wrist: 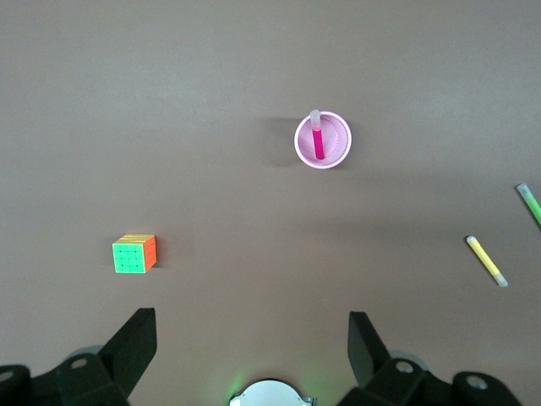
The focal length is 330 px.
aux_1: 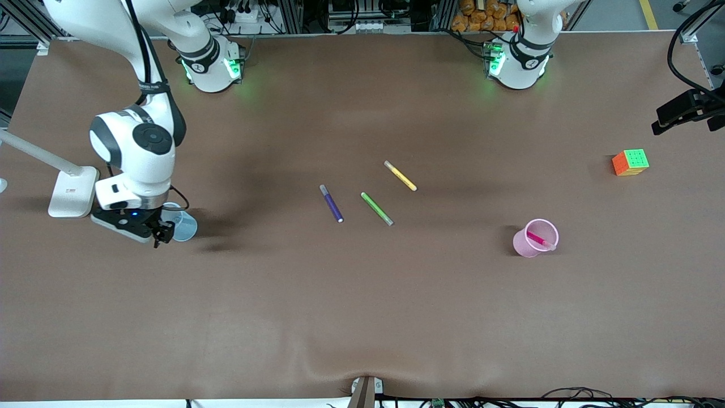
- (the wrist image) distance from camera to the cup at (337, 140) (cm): 59.3
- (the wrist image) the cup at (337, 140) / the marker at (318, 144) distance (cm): 5.1
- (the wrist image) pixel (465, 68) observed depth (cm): 57.5
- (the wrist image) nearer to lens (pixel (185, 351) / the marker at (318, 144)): marker at (318, 144)
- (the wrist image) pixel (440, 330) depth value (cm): 69.5
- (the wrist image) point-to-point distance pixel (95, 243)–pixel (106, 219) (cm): 5.8
